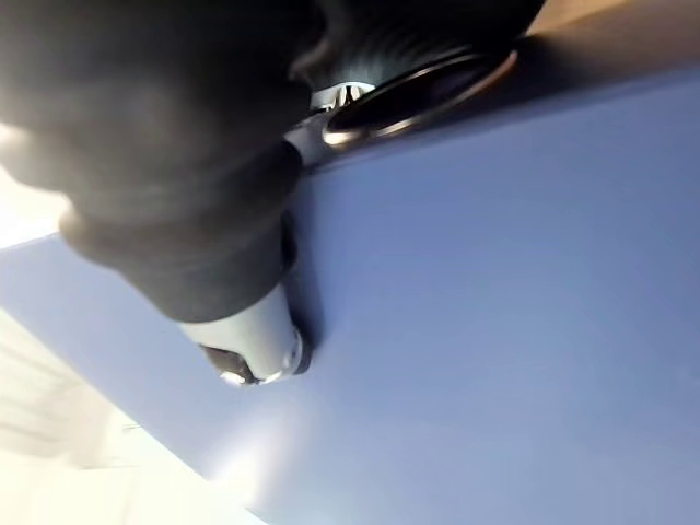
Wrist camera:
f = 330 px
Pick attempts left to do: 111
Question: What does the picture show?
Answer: A blurry close-up of a dark, rounded object with a silver tip and a metal ring beside it, against a flat blue surface.

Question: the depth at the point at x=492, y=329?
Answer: 0.073 m.

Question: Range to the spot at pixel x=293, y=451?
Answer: 0.139 m.

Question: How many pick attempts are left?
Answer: 111 pick attempts

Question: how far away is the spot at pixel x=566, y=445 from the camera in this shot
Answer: 0.088 m.

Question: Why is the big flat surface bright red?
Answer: The big flat surface isn't red; it's blue.

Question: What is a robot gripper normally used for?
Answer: It is normally used for grasping and moving objects.

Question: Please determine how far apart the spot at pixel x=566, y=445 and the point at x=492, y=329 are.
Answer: 0.045 m.

